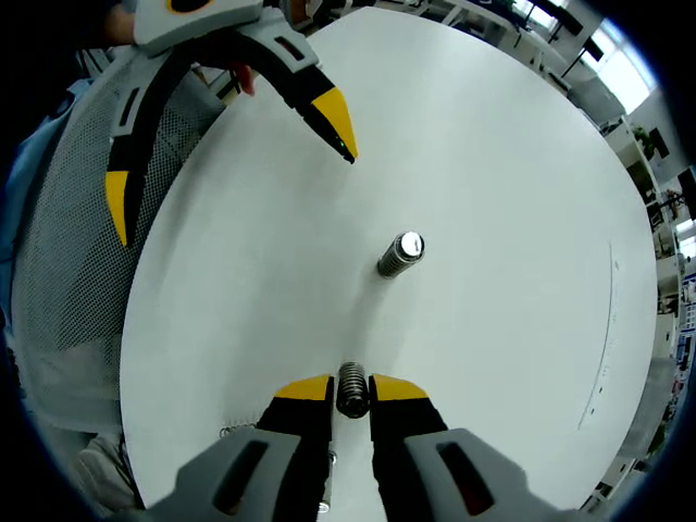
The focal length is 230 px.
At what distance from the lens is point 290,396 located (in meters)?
0.079

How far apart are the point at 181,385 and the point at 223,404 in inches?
1.84

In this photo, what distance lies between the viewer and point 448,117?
19.8 cm

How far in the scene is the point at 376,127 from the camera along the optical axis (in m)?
0.189

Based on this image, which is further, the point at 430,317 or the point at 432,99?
the point at 432,99

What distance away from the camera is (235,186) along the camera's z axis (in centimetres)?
17.3

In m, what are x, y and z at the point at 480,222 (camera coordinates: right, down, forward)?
(0.113, -0.041, 0.177)

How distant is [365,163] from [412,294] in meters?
0.114

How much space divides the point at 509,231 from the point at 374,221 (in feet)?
0.431

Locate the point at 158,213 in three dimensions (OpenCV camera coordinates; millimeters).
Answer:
(-197, -56, 166)

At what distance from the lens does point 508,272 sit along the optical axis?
171 millimetres

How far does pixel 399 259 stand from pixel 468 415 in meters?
0.154

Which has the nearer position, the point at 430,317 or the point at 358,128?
the point at 430,317

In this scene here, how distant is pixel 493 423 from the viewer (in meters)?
0.146

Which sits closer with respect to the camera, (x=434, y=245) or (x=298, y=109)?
(x=298, y=109)

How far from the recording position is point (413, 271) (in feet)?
0.548

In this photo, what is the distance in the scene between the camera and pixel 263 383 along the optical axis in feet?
0.484

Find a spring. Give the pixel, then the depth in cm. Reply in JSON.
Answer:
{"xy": [350, 389], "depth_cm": 10.0}
